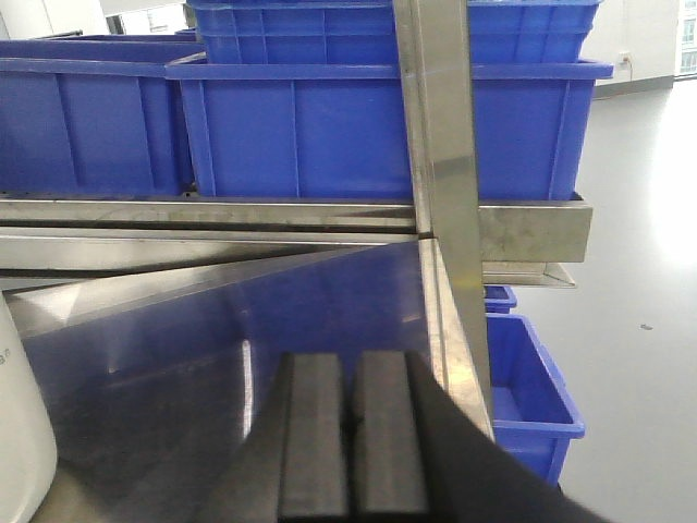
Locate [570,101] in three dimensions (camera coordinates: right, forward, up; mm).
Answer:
(236, 582, 153)

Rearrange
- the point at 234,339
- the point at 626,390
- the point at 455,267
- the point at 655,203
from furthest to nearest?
the point at 655,203, the point at 626,390, the point at 455,267, the point at 234,339

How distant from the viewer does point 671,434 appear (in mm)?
1233

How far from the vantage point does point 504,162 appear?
610 millimetres

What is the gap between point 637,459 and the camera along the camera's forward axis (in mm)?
1158

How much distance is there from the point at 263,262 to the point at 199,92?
0.201m

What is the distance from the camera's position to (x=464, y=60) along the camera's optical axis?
1.621 feet

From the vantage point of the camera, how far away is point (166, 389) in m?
0.371

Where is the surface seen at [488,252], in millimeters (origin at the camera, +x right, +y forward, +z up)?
(161, 624, -9)

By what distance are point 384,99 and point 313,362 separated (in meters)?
0.506

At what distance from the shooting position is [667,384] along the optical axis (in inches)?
54.78

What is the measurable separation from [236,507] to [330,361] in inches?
1.54

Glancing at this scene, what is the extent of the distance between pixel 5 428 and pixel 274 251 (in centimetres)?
35.8

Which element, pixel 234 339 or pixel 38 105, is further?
pixel 38 105

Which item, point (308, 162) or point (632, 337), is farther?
point (632, 337)

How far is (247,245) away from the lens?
23.55 inches

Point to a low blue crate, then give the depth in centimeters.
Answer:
(522, 392), 111.1 centimeters

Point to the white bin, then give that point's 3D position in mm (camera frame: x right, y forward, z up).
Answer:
[16,436], at (-166, 272, -96)

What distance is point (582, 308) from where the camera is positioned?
5.823 ft
